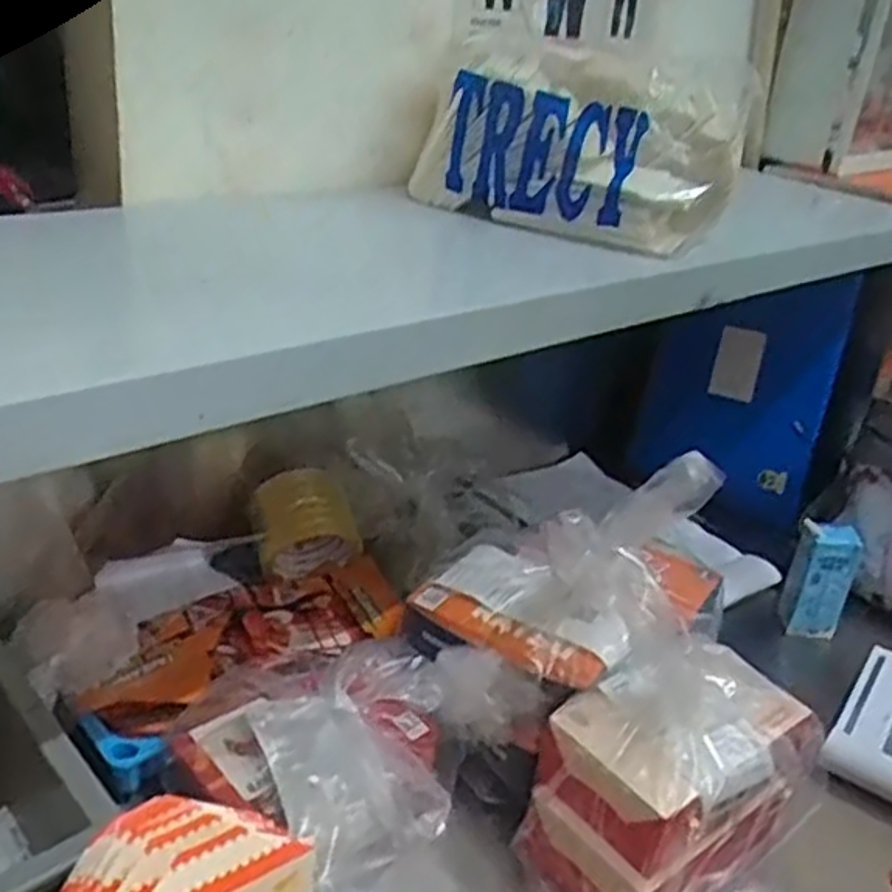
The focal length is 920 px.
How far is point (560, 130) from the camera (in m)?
0.72
